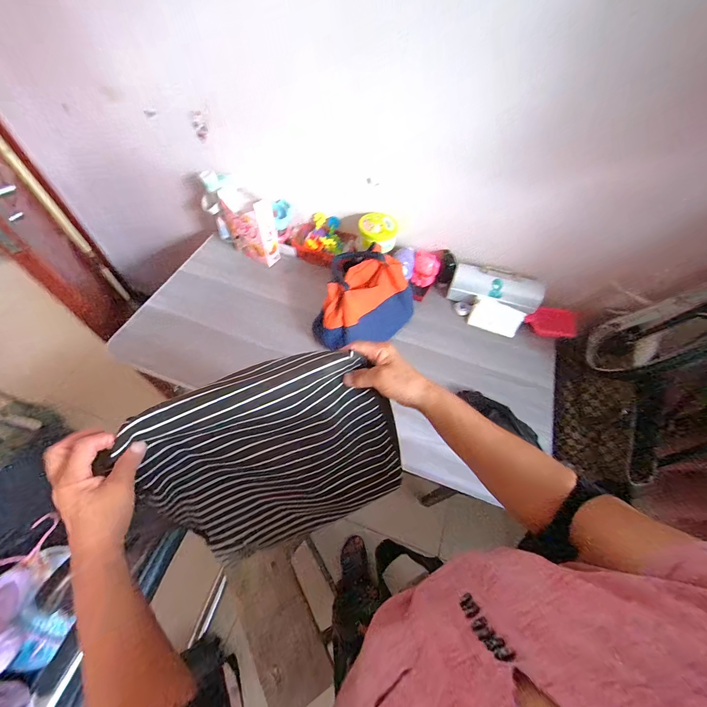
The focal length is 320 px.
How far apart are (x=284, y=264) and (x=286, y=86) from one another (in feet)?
1.492

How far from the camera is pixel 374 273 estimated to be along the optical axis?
0.739 meters

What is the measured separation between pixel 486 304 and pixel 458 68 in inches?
20.05

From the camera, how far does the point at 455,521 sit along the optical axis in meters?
1.219

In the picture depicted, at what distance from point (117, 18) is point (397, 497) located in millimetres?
1647

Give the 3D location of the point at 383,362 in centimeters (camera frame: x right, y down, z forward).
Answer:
(3.7, 1.1, 38.4)

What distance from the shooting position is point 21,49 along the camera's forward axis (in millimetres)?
845

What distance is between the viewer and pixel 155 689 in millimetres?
269

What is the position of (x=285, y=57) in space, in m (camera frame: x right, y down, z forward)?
(-0.171, -0.742, 0.797)

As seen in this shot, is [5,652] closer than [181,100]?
Yes

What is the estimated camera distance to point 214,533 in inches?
18.95

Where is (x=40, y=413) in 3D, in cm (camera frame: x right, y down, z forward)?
(-128.2, 24.4, 130.4)

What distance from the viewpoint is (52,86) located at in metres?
0.917

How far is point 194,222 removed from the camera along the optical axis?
1105 millimetres

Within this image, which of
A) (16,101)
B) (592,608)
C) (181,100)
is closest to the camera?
(592,608)

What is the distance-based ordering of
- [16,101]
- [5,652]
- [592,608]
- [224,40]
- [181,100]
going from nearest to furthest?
1. [592,608]
2. [5,652]
3. [224,40]
4. [181,100]
5. [16,101]

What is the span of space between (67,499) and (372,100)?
1.016 meters

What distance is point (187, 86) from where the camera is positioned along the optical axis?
2.775 feet

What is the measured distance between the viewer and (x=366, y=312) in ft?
2.379

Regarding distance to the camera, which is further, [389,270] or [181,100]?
[181,100]

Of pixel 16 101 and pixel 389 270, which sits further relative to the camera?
pixel 16 101

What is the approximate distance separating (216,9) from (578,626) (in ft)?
3.942

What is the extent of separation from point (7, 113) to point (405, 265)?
137.2cm
